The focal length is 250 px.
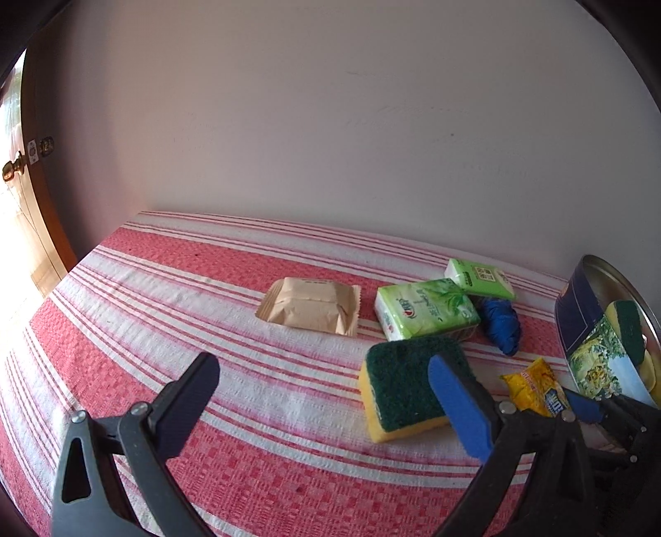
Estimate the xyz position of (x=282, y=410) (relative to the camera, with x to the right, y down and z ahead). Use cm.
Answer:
(-2.5, 7.9, 13.9)

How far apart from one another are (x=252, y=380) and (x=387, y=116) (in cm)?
27.7

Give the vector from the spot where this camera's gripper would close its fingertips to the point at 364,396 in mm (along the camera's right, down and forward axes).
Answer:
(25, 34, 8)

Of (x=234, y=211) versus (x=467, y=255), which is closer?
(x=467, y=255)

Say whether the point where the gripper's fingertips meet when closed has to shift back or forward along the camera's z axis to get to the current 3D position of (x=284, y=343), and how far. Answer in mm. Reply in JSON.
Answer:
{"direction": "forward", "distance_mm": 49}

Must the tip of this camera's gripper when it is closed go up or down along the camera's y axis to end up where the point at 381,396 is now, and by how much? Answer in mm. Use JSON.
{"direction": "down", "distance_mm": 25}

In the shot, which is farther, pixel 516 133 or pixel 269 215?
pixel 269 215

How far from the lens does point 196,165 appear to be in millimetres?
303

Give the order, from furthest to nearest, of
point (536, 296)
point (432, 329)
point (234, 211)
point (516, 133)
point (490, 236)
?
point (234, 211), point (490, 236), point (536, 296), point (516, 133), point (432, 329)

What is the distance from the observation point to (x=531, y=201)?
0.228m

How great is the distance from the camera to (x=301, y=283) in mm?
199

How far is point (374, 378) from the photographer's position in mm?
127

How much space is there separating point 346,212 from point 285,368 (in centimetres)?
21.2

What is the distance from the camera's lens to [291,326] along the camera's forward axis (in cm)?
18.8

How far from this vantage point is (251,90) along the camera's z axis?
0.227 meters

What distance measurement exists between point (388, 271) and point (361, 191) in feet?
0.346

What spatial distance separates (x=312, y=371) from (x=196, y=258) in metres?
0.182

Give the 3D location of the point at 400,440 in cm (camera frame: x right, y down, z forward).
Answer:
(4.6, 9.5, 12.5)

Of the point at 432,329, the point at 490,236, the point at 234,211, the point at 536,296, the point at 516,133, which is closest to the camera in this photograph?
the point at 432,329

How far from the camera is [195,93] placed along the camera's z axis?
234 millimetres

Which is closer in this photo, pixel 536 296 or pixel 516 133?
pixel 516 133

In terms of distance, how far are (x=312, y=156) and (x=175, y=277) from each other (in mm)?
203

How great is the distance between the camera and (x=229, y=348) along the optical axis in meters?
0.172

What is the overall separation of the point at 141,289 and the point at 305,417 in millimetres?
204

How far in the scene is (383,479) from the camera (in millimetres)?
107

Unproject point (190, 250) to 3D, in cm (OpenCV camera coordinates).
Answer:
(-15.5, -3.7, 26.5)

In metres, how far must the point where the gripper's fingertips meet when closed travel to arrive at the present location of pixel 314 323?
0.051
